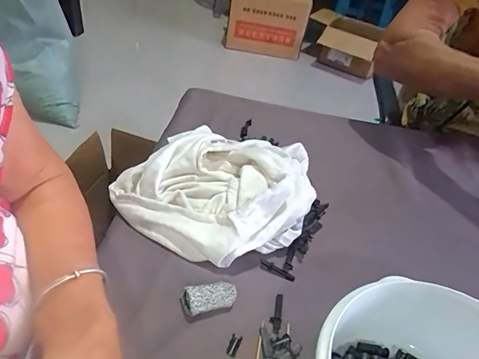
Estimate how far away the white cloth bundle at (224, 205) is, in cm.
40.7
